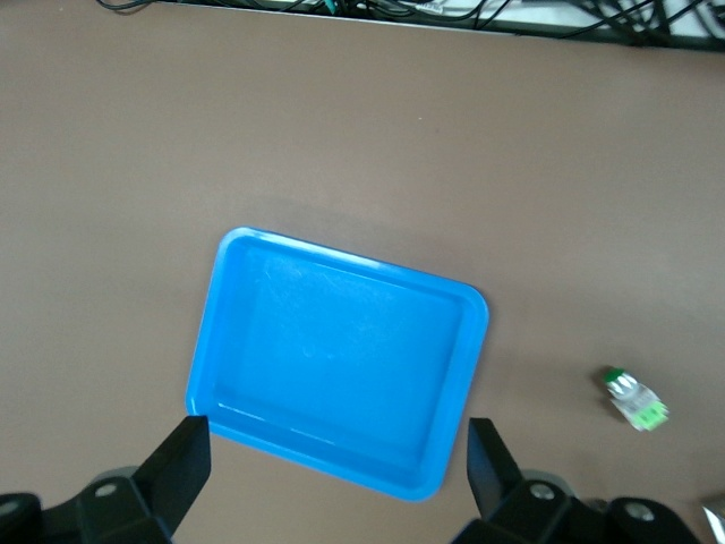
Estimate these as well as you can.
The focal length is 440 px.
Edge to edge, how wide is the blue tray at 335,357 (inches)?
That'd be about 13.1 inches.
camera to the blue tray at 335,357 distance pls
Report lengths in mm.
That's 547 millimetres.
